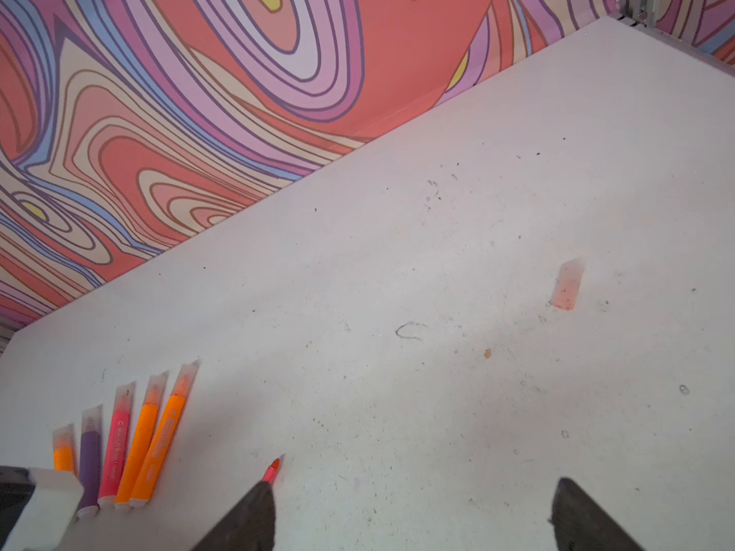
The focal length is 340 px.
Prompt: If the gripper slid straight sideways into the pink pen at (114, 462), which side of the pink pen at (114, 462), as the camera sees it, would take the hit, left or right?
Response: right

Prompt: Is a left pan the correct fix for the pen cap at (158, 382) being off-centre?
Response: yes

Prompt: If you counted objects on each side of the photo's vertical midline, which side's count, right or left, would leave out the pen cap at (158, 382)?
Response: right

